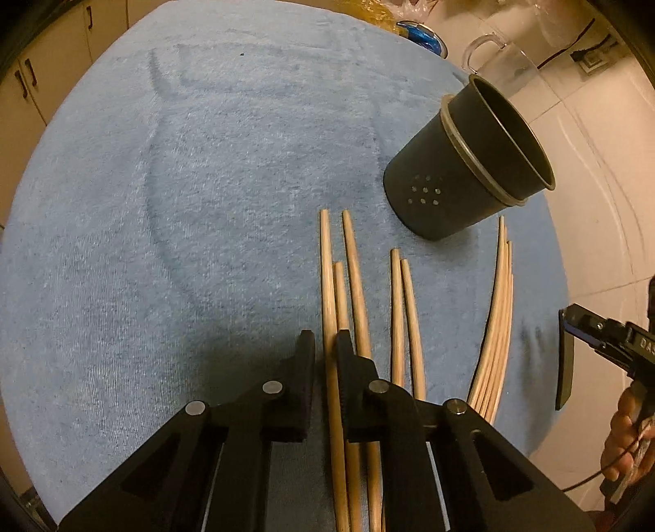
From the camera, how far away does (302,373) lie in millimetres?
87

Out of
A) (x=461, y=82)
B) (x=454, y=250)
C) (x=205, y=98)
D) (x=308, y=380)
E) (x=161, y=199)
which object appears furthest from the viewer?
(x=461, y=82)

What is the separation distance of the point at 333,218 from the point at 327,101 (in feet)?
0.365

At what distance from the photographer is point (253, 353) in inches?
4.55

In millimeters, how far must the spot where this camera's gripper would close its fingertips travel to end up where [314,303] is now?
20

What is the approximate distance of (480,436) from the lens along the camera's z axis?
50mm

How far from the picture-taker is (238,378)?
0.361ft

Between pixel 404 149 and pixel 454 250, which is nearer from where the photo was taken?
pixel 404 149

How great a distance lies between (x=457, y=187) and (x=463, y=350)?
11.8 centimetres

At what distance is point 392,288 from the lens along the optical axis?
15.1 centimetres

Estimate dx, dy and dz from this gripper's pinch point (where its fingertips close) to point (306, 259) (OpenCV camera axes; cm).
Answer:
(-1.0, -4.2, 0.6)

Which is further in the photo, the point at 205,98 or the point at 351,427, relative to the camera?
the point at 205,98

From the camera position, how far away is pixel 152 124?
11.9 centimetres

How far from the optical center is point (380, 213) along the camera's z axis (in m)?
0.161

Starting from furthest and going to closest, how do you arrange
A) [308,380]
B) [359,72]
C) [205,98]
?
1. [359,72]
2. [205,98]
3. [308,380]

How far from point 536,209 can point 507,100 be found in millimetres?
276

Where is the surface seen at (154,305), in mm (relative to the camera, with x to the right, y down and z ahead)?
(-85, 16, 103)

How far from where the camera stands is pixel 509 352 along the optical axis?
0.604 feet

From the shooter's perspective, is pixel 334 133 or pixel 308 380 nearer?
pixel 308 380

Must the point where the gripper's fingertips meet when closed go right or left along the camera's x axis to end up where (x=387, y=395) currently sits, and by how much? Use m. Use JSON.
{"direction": "right", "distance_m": 0.020}

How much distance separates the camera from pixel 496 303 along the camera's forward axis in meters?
0.183

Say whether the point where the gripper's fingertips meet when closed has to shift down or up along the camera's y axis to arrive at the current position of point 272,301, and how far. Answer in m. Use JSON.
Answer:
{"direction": "up", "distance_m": 0.020}

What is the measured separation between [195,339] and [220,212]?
0.221 ft

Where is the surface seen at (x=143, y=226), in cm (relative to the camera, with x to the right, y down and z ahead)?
(-9.8, -2.5, 10.8)

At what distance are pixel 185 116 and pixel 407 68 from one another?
0.294 meters

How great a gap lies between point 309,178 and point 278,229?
4.1 centimetres

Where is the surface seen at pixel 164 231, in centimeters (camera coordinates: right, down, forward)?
(-8.5, -2.2, 11.2)
